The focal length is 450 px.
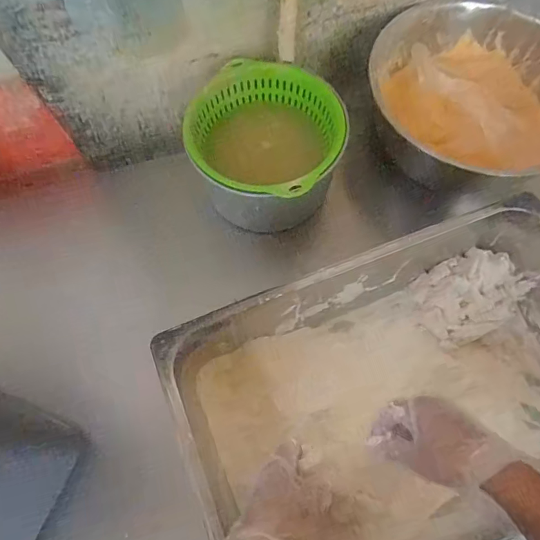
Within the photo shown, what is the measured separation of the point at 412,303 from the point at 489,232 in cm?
14.6

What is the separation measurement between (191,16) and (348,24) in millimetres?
280

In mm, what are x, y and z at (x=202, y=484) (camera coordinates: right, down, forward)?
(-69, 219, 456)

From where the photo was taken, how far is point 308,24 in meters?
0.719

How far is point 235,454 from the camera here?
0.579 m

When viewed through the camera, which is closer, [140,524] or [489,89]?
[140,524]

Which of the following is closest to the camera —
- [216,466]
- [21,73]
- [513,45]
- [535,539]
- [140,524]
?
[535,539]

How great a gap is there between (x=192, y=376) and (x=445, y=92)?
0.622 meters

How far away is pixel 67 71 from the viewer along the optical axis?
0.638 m

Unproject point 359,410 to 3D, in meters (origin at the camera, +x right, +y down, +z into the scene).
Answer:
(0.121, 0.190, 0.606)

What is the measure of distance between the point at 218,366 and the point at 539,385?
17.94 inches

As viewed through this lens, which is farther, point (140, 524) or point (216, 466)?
point (140, 524)

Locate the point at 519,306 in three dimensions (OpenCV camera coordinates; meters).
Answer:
(0.363, 0.053, 0.653)

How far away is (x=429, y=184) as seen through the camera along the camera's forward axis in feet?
2.619

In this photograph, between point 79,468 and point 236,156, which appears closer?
point 79,468

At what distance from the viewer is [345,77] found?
81.9 centimetres

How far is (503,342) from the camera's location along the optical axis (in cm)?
65.5

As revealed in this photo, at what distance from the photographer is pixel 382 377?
0.642m

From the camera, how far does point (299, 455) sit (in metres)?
0.502

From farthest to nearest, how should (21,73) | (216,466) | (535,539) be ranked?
(21,73)
(216,466)
(535,539)

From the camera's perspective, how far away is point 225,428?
59.1cm

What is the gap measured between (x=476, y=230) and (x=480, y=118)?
0.732 feet

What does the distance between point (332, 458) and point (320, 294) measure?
0.670 feet
